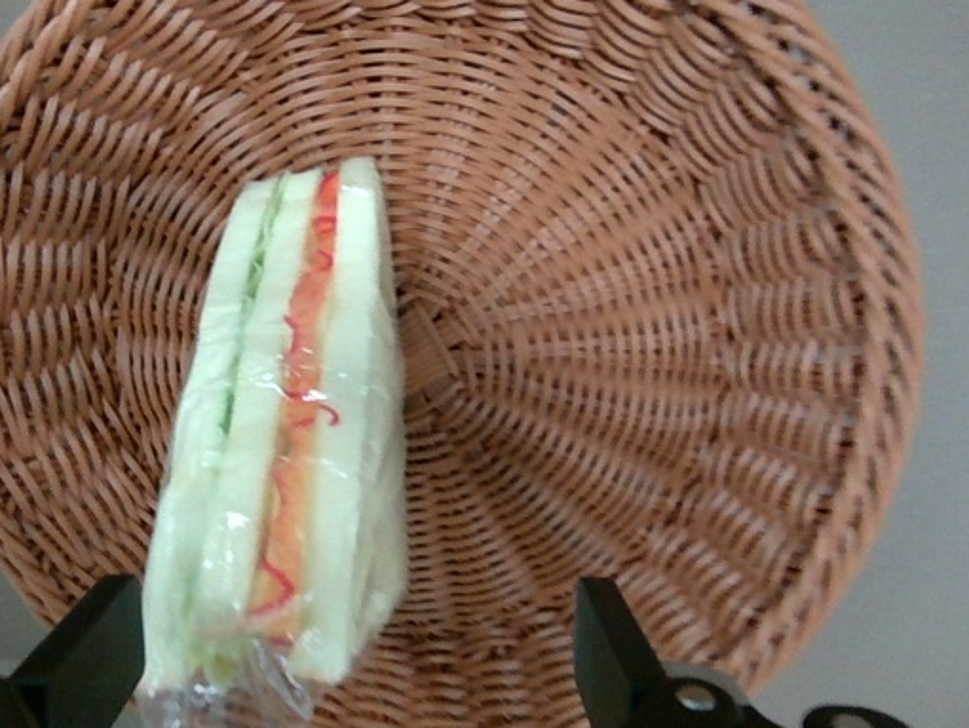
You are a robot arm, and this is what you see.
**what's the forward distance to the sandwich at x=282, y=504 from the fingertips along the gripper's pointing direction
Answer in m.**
0.010 metres

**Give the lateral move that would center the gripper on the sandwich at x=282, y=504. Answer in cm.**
left 2.0 centimetres

